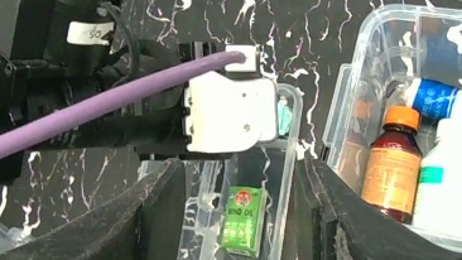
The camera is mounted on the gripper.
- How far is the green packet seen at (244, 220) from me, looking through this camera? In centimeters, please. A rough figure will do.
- ~45cm
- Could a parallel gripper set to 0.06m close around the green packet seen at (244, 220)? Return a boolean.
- True
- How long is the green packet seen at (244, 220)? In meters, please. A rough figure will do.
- ~0.06m
